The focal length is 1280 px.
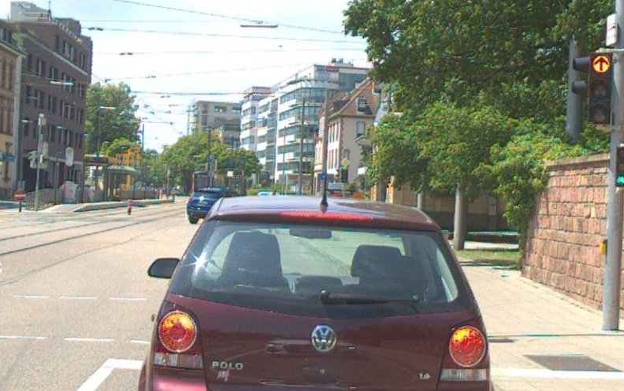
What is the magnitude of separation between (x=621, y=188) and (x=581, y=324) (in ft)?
8.16

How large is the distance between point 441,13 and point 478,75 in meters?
4.45

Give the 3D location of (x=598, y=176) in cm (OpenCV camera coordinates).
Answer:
(417, -27, 1864)

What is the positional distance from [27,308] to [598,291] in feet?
26.6

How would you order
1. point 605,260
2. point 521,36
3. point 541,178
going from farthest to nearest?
point 521,36 > point 541,178 > point 605,260

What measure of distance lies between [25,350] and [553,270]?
11.8 metres

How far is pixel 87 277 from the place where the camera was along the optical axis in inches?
842

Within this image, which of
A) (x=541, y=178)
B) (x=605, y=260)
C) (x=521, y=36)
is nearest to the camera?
(x=605, y=260)

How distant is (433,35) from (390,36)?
2302 millimetres

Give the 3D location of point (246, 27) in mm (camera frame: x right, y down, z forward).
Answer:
(-2984, -7339, 58587)

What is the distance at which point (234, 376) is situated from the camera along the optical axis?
541 centimetres

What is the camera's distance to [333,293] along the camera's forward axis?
5.70 m

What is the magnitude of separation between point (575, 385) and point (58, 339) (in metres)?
5.09

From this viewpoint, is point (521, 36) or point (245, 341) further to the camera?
point (521, 36)

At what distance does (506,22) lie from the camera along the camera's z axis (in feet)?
91.0

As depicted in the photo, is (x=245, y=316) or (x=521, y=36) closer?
(x=245, y=316)

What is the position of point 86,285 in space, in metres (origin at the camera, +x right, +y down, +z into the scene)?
(-3.46, 1.31, 19.61)

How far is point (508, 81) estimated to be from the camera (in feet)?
110

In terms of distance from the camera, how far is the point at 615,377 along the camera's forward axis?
10616 millimetres

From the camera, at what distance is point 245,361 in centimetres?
537

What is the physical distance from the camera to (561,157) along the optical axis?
22.3 metres

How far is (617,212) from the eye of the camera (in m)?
15.1

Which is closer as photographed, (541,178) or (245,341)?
(245,341)
